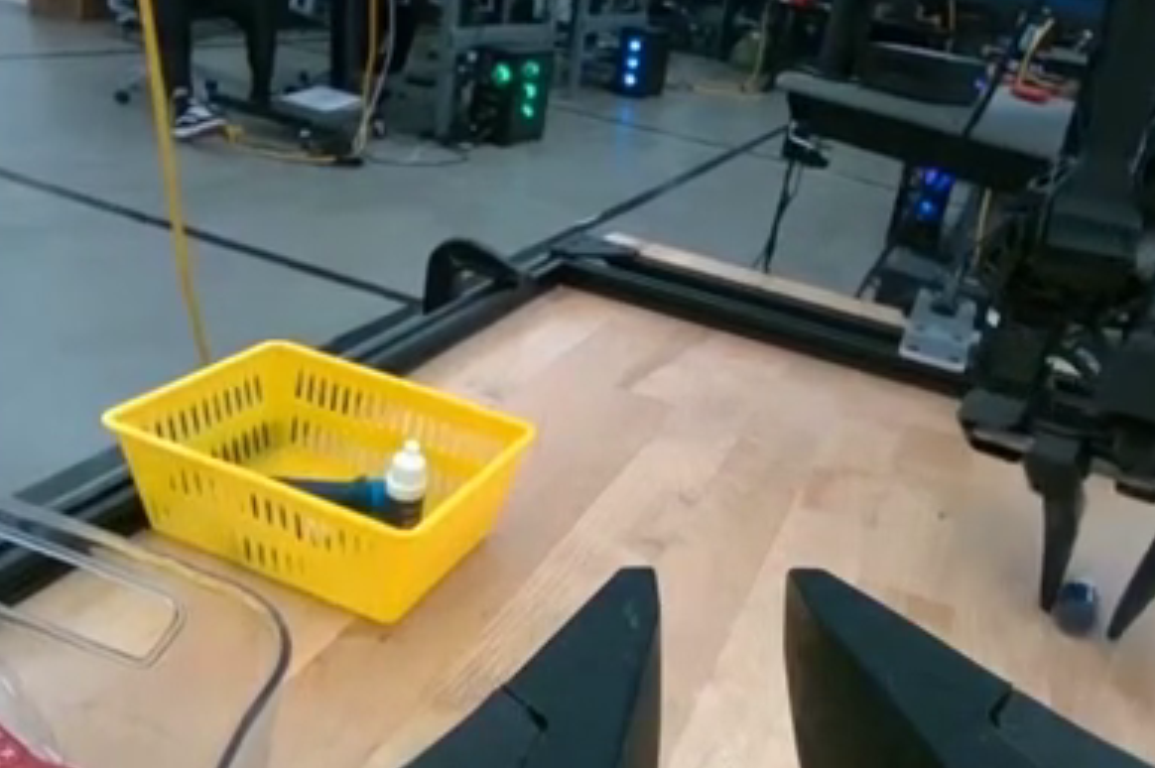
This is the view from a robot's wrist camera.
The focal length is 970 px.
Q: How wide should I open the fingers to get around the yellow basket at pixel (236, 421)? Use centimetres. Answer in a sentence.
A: From the image, the width of the yellow basket at pixel (236, 421) is estimated at 16.1 cm.
